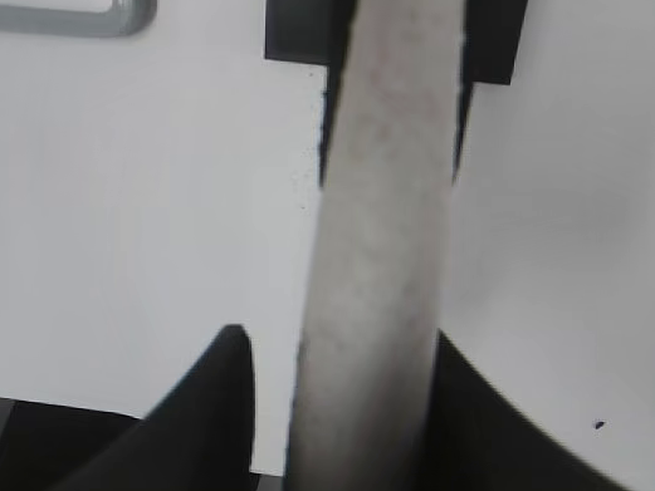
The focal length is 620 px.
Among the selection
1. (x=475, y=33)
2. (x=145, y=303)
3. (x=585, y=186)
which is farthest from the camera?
(x=145, y=303)

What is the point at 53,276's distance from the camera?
0.245 m

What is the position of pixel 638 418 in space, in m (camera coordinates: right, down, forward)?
(0.126, 0.070, 0.251)

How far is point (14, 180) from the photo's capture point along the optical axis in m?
0.228

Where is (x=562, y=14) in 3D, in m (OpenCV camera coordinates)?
(0.070, -0.069, 0.185)

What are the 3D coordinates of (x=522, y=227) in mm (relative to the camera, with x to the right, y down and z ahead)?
(69, -6, 217)

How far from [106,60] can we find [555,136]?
0.490ft

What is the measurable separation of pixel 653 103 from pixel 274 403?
0.598 ft

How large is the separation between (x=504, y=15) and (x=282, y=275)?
4.66 inches

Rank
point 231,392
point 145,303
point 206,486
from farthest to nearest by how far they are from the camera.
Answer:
point 145,303
point 231,392
point 206,486

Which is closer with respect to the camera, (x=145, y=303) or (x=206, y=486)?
(x=206, y=486)

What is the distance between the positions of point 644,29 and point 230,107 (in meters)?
0.131

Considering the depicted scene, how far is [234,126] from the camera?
0.211 meters

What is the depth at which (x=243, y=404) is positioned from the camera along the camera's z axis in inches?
3.77

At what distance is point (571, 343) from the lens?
0.779ft

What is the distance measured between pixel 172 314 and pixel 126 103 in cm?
8.5

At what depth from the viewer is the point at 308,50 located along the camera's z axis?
7.63 inches

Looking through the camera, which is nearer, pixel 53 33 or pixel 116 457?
pixel 116 457

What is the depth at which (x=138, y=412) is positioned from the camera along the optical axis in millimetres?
275

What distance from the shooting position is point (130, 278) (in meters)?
0.242

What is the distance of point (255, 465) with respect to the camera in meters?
0.282

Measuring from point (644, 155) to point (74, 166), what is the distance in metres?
0.195

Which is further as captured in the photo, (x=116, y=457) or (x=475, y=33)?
(x=475, y=33)
